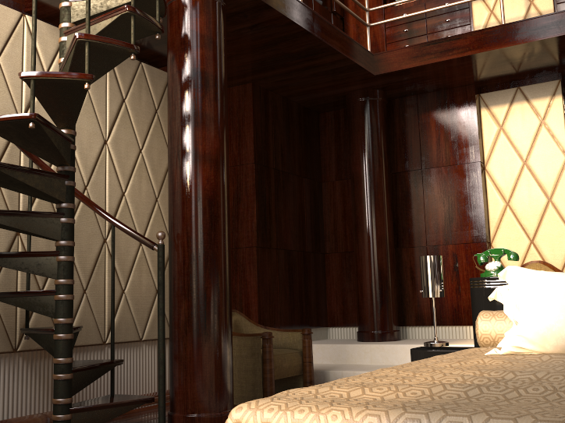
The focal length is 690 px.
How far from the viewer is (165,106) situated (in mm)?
4597

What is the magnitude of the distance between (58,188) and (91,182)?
3.18 ft

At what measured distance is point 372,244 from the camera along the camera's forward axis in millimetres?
5212

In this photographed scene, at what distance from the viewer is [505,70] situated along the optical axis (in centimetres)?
502

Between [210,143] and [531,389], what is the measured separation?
2.31 meters

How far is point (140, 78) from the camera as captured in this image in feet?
14.4

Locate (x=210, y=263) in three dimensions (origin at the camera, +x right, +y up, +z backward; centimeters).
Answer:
(-35, -25, -332)

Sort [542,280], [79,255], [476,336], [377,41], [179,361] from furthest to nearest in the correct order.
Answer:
[377,41]
[79,255]
[179,361]
[476,336]
[542,280]

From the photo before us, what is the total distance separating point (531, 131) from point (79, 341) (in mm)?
3513

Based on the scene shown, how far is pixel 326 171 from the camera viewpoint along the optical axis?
19.3ft

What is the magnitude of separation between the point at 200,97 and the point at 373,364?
238 centimetres

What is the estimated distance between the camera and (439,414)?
3.88ft

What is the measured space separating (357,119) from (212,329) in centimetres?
261

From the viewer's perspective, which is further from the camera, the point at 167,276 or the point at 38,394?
the point at 167,276

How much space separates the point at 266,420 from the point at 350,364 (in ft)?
12.1

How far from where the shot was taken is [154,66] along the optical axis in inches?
184

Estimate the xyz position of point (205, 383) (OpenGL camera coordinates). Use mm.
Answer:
(-358, -803, -3235)

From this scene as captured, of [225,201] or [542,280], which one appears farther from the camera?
[225,201]

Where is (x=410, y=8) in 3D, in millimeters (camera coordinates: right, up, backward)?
(1080, 1709, -5810)

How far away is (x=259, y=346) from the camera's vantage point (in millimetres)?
3850

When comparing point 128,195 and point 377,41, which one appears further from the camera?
point 377,41

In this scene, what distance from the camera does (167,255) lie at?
446cm

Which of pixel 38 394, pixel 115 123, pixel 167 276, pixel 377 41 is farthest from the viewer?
pixel 377 41
